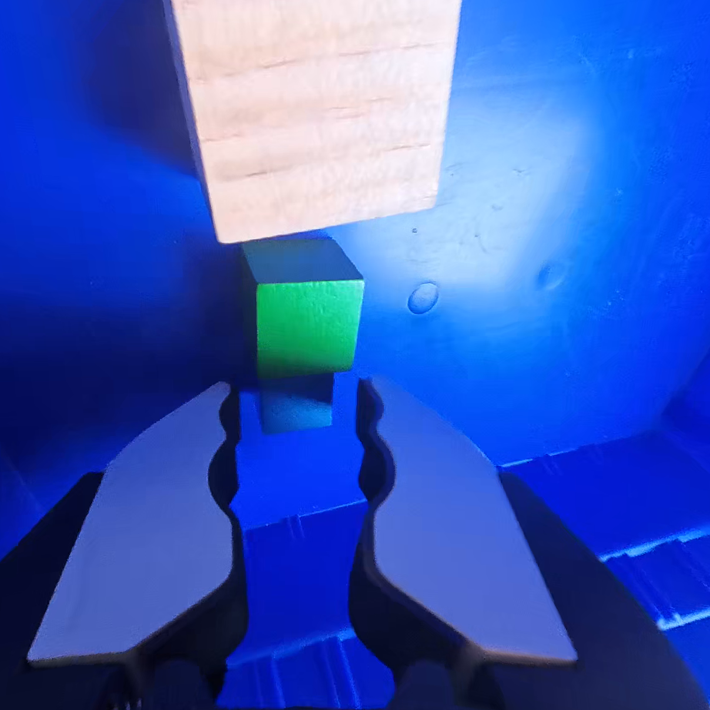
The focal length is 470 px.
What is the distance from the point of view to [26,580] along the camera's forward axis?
0.06 meters

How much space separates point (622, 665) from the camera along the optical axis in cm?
6.0

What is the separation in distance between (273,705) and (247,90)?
160 mm

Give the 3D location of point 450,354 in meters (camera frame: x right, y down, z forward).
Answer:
(0.031, 0.002, 0.166)

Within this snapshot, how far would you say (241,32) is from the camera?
66 millimetres

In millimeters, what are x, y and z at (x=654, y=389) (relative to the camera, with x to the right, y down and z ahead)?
(125, 18, 218)

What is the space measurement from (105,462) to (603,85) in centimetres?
17.1

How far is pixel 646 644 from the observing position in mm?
64

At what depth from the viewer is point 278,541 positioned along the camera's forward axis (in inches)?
6.94

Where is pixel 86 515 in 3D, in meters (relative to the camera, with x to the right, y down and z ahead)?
(-0.048, 0.029, 0.075)

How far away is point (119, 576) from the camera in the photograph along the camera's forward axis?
65 millimetres

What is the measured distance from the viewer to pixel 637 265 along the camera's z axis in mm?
173

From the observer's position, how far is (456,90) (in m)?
0.12

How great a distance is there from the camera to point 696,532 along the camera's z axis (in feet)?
0.63
